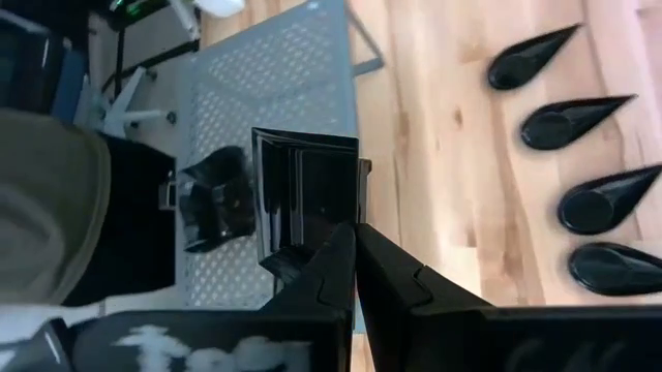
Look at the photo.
> If I drew a straight line from pixel [397, 151] to pixel [614, 134], how long would it be? In centimetres, please. Roughly is fine.
Around 22 centimetres, point to point.
> Checking: how far is pixel [229, 63] from my camera right now? In centimetres, please. Roughly is fine.
It's 38 centimetres away.
> Compared with pixel [624, 299], is pixel [89, 96] closer to the camera? (yes/no)
no
> What distance is pixel [608, 26] from the camera at? In centimetres, please. Roughly is fine.
Approximately 35 centimetres.
> Order pixel [614, 134] and pixel [54, 354] by distance to the camera: which is closest?
Should be pixel [614, 134].
> Please tell me the depth of pixel [397, 151] as seen from the camera. In centimetres, please. Roughly is fine.
It's 43 centimetres away.
> How long would a straight line from pixel [229, 63] to pixel [608, 26] be? In centimetres, please. Roughly is fine.
Just about 41 centimetres.
